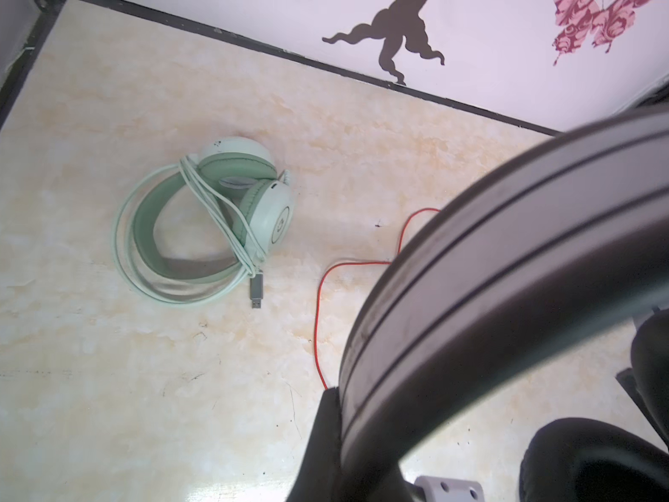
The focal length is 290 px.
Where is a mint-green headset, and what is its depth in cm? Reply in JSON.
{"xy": [235, 183], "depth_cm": 36.0}
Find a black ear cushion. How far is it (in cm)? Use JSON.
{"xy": [588, 466], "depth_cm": 13.2}
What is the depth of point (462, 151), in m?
0.596
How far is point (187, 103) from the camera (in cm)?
45.9
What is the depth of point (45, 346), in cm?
32.4
